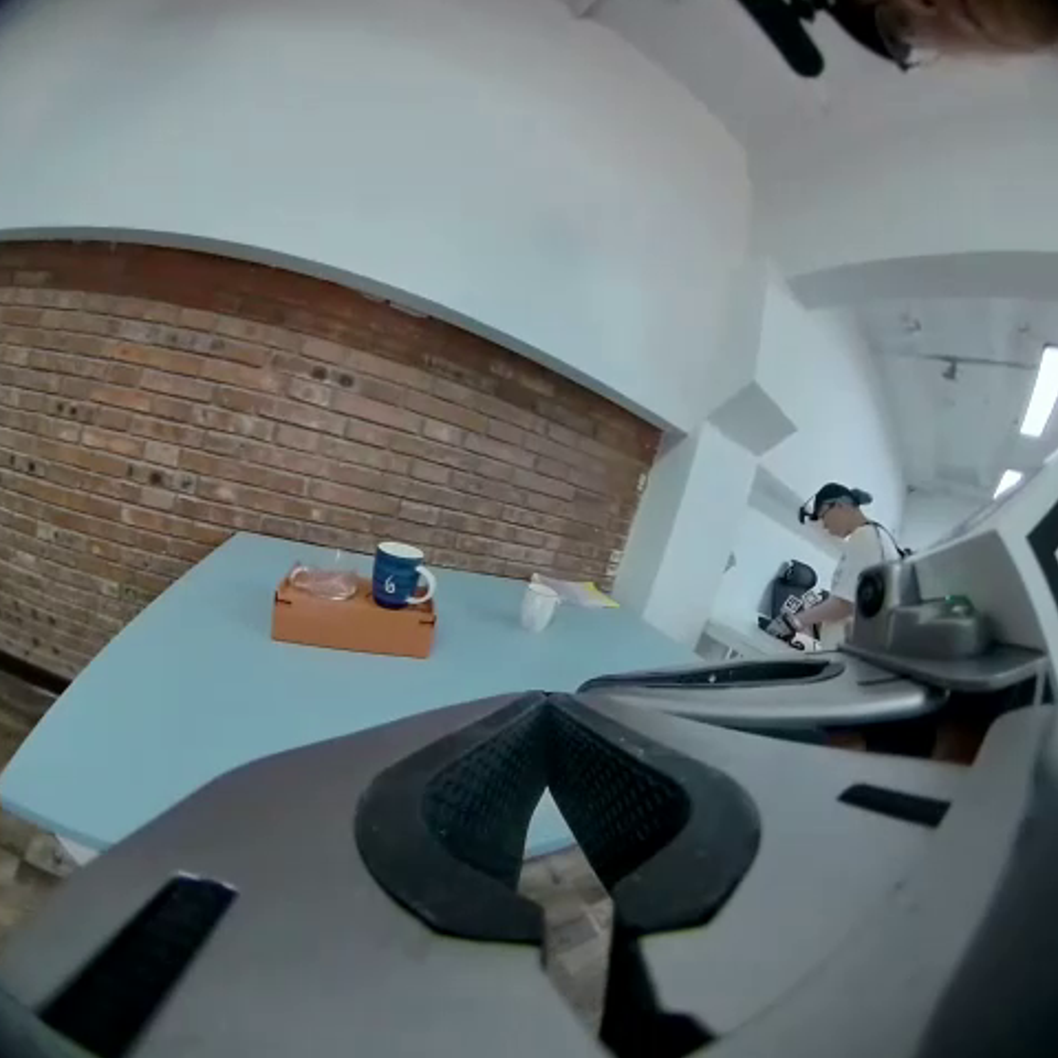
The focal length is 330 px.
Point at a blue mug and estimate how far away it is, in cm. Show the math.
Location: (395, 563)
Opposite edges: (404, 545), (404, 607)
Span in pixels = 607 - 545 = 62 px
Actual span ≈ 9.5 cm
Depth = focal length * actual span / span in pixels = 330 * 9.5 / 62 = 50.6 cm
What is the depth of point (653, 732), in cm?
7.2
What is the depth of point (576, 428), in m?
1.053
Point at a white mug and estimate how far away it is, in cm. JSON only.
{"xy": [538, 602], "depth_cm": 71.0}
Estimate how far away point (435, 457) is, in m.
0.887
